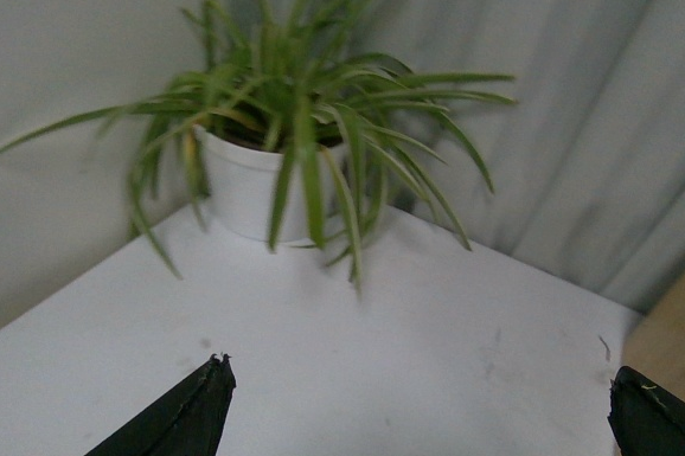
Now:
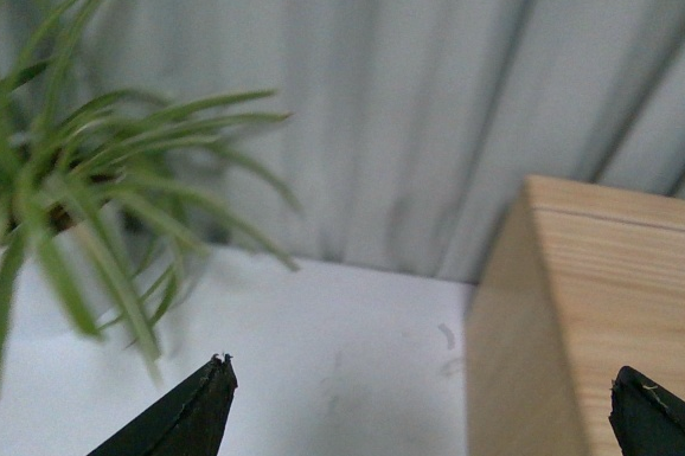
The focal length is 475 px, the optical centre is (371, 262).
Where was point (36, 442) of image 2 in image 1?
[242, 320]
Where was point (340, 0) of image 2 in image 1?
[606, 1]
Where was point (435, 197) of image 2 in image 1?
[633, 207]
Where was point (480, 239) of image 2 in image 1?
[668, 259]
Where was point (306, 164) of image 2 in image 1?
[515, 150]
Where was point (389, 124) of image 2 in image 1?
[612, 126]
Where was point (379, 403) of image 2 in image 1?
[532, 384]
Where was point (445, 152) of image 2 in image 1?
[660, 162]
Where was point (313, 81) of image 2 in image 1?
[552, 73]
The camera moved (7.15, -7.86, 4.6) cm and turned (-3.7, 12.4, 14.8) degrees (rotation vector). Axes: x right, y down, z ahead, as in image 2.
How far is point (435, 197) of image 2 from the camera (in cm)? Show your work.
Match in image 1: (633, 207)
Lens distortion: small
With the camera's turn undone = (633, 207) rotated by (3.7, -12.4, -14.8) degrees = (491, 134)
Disparity in y = 134 − 197 = -63 px
Pixels from centre = 134 − 262 = -128 px
Depth = (focal length × move down − pixels from centre × move ahead) / disparity = (475 × (-7.86) − (-128) × 4.6) / (-63) = (-3733.5 − (-588.8)) / (-63) = -3144.7 / (-63) = 49.9 cm
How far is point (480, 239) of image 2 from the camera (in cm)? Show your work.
Match in image 1: (668, 259)
Lens distortion: small
With the camera's turn undone = (668, 259) rotated by (3.7, -12.4, -14.8) degrees = (530, 174)
Disparity in y = 174 − 239 = -65 px
Pixels from centre = 174 − 262 = -88 px
Depth = (focal length × move down − pixels from centre × move ahead) / disparity = (475 × (-7.86) − (-88) × 4.6) / (-65) = (-3733.5 − (-404.8)) / (-65) = -3328.7 / (-65) = 51.2 cm
